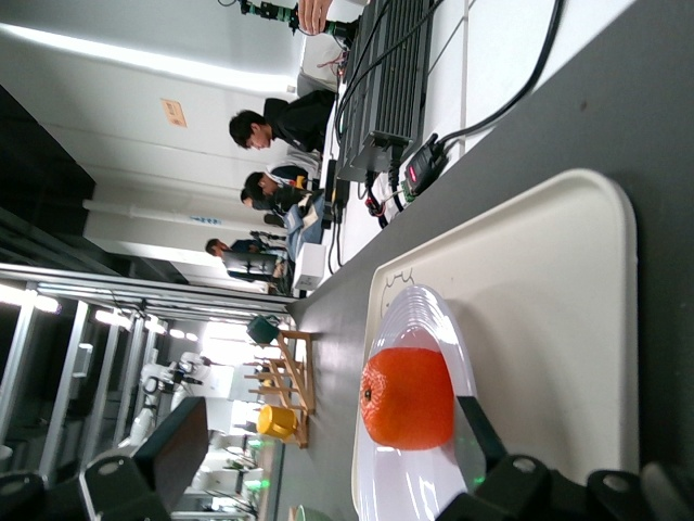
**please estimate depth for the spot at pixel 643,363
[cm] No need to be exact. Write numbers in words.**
fifteen centimetres

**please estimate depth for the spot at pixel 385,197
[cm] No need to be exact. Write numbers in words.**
fifty-five centimetres

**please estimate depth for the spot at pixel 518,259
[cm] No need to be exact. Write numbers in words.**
twenty-four centimetres

